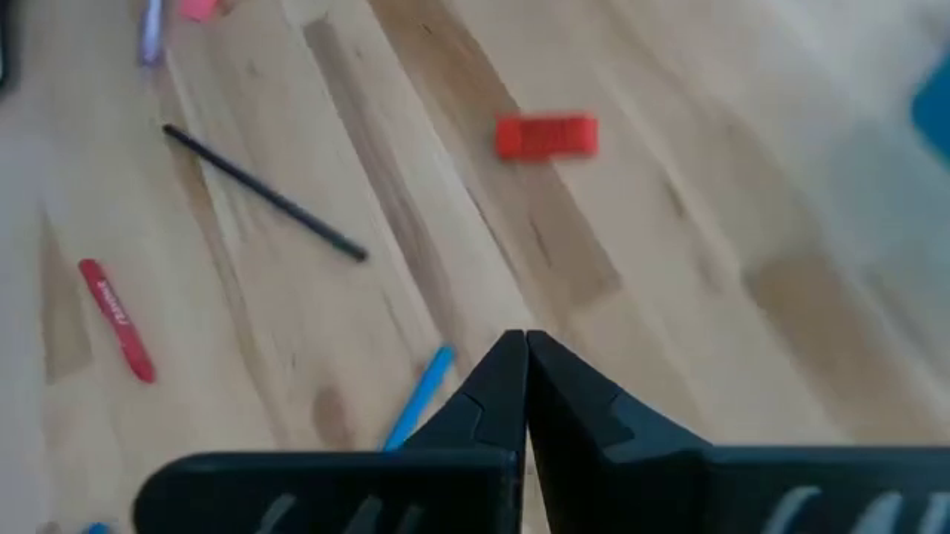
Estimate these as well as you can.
How big is the red eraser at pixel (542, 135) along its longest side?
A: 9.6 cm
B: 4.9 cm
C: 2.5 cm
B
I'd like the distance from the camera to the dark pencil.
A: 24.6 cm
B: 48.9 cm
A
Does a 4.6 cm opening suffice to grasp the red eraser at pixel (542, 135) across its width?
A: Yes
B: No
A
